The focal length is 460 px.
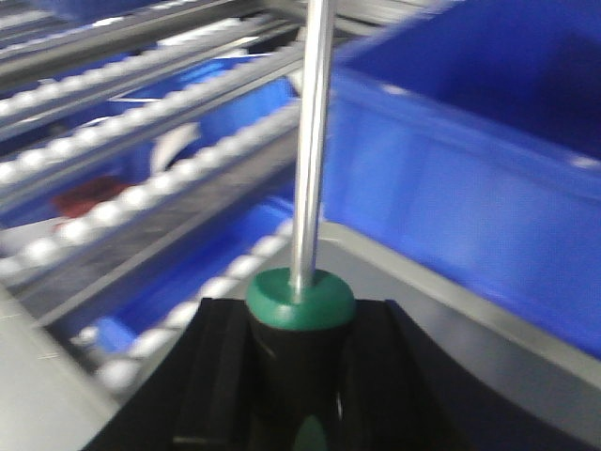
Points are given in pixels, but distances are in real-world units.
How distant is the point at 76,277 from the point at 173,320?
9.0 centimetres

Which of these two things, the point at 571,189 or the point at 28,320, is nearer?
the point at 571,189

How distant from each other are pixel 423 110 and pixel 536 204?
103 mm

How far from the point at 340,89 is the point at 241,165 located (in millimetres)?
184

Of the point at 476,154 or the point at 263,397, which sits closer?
the point at 263,397

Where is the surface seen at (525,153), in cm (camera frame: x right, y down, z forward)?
(14.4, -3.6, 29.8)

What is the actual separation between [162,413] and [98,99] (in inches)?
28.93

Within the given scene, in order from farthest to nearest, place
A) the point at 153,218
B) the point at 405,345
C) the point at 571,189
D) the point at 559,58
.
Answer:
the point at 559,58 > the point at 153,218 > the point at 571,189 > the point at 405,345

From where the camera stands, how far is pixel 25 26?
35.29 inches

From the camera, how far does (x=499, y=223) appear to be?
35.4cm

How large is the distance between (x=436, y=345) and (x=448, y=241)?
313 mm

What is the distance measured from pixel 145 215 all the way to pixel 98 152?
21.5 cm

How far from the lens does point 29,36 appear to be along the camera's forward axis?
0.865m

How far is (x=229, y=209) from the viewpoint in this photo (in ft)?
1.638

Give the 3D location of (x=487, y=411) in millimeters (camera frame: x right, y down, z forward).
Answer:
(30, 32, 75)

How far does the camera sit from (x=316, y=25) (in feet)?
0.319

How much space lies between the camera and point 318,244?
0.453 m

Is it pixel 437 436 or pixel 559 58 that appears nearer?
pixel 437 436

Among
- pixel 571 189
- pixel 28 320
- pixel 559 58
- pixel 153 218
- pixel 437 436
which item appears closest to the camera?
pixel 437 436

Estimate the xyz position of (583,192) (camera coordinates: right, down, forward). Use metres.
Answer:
(0.182, -0.011, 0.300)

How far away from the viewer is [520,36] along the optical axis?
0.678m

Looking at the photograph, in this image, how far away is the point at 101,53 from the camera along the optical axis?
2.414 ft

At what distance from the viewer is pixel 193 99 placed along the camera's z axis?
0.720m
